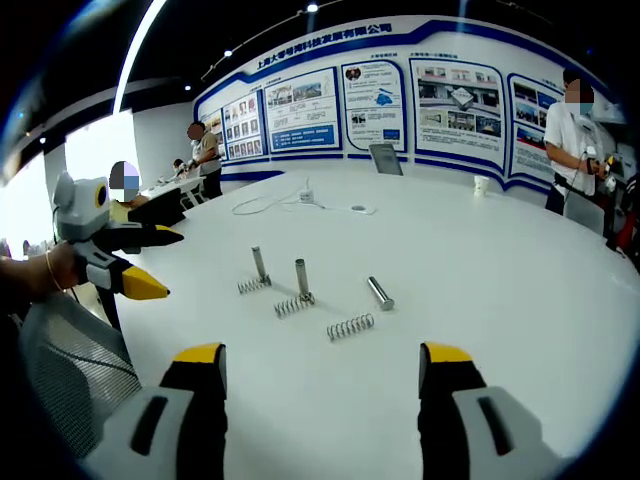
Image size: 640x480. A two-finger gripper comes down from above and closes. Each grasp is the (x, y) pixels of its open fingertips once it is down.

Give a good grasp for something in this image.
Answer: [[293, 288], [311, 274]]

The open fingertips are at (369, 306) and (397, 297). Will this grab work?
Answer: Yes

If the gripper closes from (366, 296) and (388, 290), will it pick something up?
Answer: Yes

